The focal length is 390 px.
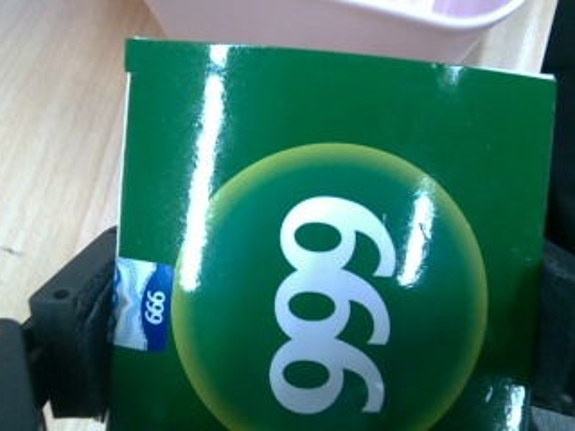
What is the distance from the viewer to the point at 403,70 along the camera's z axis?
0.07m

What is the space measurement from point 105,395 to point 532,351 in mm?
80

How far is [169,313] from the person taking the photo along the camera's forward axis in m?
0.07

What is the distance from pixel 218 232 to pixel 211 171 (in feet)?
0.04

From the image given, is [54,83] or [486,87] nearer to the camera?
[486,87]

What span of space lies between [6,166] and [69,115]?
55 millimetres

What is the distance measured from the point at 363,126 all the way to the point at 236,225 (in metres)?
0.03

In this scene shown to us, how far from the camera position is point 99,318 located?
68 millimetres

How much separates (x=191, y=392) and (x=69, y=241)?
0.22m

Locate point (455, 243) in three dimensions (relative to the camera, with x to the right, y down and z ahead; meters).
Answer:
(0.030, 0.005, 0.072)

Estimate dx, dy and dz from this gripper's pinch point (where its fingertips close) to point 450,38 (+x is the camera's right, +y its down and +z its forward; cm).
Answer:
(5.2, -6.9, 2.3)

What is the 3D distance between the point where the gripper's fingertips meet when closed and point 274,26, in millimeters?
102

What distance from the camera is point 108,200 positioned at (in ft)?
0.83

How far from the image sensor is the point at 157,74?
0.226ft

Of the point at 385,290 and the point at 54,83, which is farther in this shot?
the point at 54,83

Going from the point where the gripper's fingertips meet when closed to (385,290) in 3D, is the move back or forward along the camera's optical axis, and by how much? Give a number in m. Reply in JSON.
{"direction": "back", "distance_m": 0.043}

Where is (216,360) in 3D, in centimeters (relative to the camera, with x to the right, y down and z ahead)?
(-1.3, 2.6, 7.0)

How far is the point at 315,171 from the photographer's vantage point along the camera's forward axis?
0.07 metres

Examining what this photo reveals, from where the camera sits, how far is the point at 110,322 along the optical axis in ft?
0.23

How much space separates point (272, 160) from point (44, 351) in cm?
5.0

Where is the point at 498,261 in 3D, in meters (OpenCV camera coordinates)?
(0.039, 0.008, 0.073)

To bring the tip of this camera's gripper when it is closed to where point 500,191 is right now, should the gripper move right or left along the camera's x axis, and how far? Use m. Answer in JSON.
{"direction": "right", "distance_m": 0.034}

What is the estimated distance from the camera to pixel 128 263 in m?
0.07

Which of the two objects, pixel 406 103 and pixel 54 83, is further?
pixel 54 83

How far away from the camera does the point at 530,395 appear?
2.93 inches
